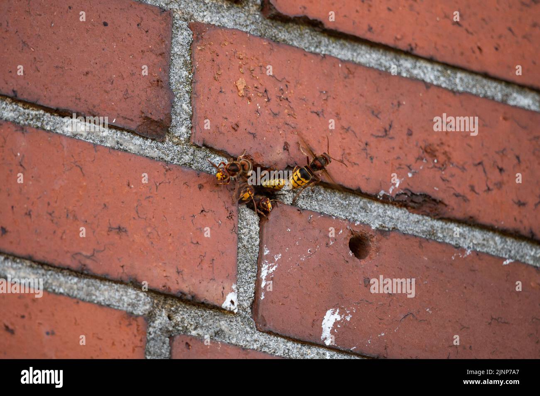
Question: How far into the scene is the red brick at [211, 349], counting from the camera? Report lengths in inches.
Answer: 16.7 inches.

Question: how far away is the hornet with yellow striped abdomen at [311, 168] from the camera in this shot
Report lengths in inches.
Answer: 17.0 inches.

